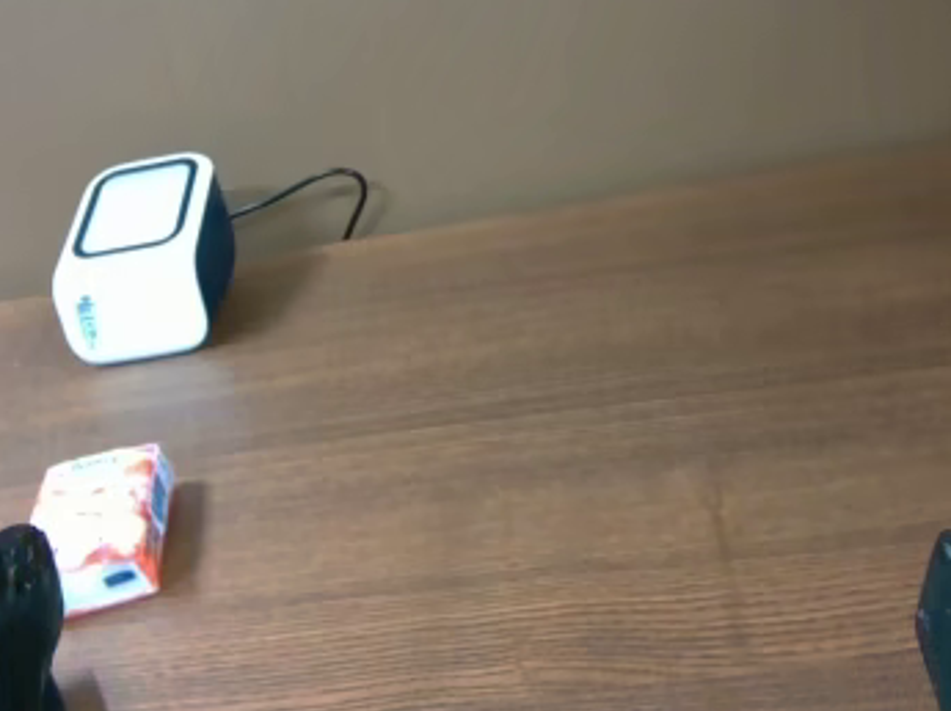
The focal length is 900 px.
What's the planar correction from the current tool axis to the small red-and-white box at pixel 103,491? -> 16.7 cm to the left, then 18.3 cm down
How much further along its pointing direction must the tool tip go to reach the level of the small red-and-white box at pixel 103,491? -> 22.8 cm
